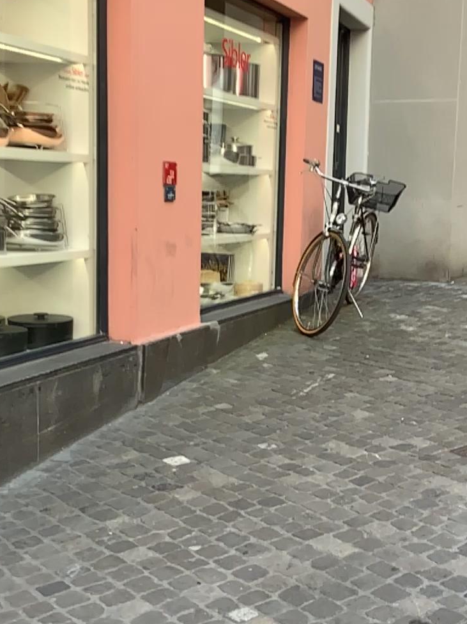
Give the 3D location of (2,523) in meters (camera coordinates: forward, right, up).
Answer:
(3.56, -0.79, -0.73)

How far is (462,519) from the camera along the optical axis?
3.42 metres

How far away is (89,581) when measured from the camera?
3090 millimetres

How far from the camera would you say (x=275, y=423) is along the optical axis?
4.64 metres

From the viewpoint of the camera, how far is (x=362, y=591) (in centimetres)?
294

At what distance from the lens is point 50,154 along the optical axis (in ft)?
15.9

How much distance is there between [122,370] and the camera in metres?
4.81

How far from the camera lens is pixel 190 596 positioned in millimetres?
2965

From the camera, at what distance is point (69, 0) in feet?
15.8

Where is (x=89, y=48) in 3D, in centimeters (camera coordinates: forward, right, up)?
(477, -65, 120)

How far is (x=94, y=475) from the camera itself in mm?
4013

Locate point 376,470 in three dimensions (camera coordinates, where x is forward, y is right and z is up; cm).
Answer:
(395, 56, -62)
